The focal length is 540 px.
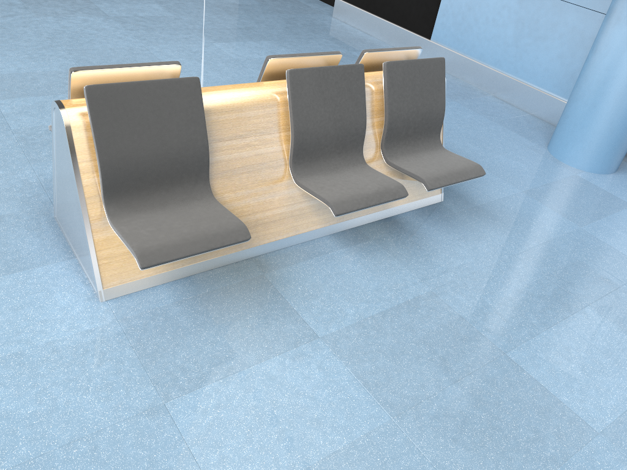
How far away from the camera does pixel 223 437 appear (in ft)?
6.48

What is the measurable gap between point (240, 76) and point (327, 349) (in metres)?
3.36

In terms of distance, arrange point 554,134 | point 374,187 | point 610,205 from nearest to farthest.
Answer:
point 374,187 < point 610,205 < point 554,134

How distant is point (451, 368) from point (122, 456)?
1.40 m

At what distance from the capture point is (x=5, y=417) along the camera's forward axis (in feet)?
6.26

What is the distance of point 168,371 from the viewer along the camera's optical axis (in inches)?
85.6

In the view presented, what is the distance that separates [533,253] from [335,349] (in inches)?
62.4

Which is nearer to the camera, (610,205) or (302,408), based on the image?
(302,408)

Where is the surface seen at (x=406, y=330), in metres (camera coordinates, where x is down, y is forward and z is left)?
(0.45, 2.59, -0.44)

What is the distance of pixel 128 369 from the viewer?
215 cm

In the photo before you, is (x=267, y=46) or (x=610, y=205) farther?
(x=267, y=46)

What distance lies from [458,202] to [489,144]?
1170 mm

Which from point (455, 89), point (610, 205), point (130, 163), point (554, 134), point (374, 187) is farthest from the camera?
point (455, 89)

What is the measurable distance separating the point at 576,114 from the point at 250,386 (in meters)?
3.58

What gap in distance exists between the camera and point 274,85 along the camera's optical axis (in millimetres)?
2752

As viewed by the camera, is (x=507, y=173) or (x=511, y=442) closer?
(x=511, y=442)

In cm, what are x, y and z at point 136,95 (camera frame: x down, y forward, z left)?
(-58, 225, 73)

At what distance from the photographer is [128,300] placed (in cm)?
246

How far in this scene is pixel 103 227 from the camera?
2357mm

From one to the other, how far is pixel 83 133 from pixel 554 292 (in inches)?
99.4

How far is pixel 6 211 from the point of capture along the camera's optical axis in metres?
2.85

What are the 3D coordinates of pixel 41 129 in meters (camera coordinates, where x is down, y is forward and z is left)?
(-0.70, 3.62, 1.81)

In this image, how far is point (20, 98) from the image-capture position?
13.0 ft
